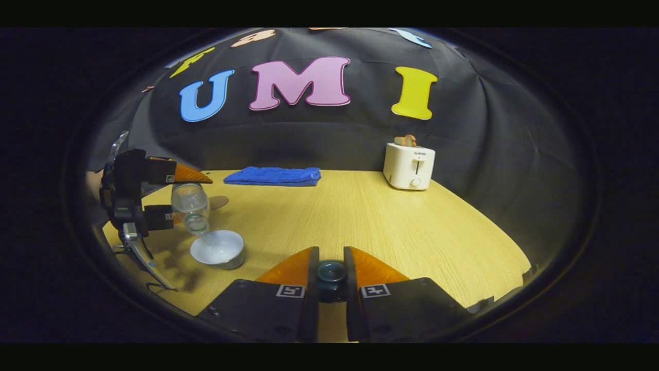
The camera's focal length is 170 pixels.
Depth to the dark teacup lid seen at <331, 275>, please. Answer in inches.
4.0 in

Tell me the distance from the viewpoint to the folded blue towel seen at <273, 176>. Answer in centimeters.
60.7 cm

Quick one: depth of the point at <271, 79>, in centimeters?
50.4 cm

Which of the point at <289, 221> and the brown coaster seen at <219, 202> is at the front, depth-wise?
the point at <289, 221>

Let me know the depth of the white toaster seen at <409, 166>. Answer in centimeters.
48.2 cm

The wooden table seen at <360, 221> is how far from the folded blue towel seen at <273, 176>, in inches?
16.1 in

